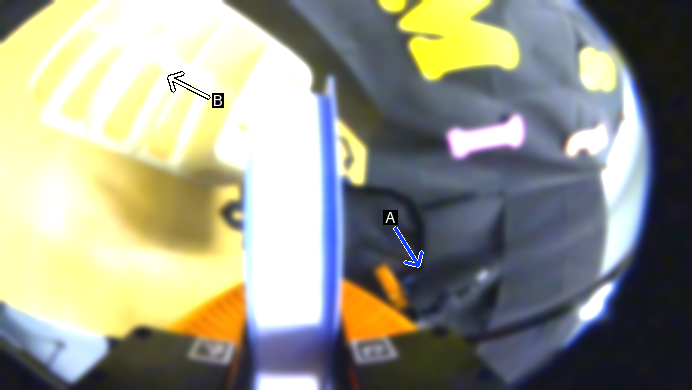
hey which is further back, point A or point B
point A
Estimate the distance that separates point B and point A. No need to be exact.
62 centimetres
